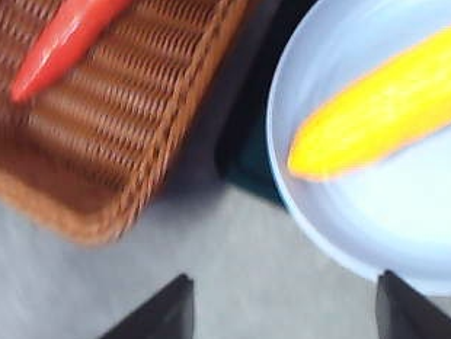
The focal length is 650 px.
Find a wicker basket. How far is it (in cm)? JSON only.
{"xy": [79, 159], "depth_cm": 43.8}
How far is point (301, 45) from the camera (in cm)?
38.5
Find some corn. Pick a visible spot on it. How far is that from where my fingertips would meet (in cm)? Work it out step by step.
Where the fingertips would meet: pixel (288, 293), depth ≈ 12.3 cm
Corn: pixel (438, 80), depth ≈ 32.7 cm
Forward = object depth - fingertip depth = 32.7 - 12.3 = 20.4 cm
Right of the fingertips ≈ 7.6 cm
Down from the fingertips ≈ -5.7 cm
Distance = √(forward² + right² + down²) = √(20.4² + 7.6² + (-5.7)²) = 22.5 cm
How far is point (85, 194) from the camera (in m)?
0.40
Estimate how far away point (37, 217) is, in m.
0.38
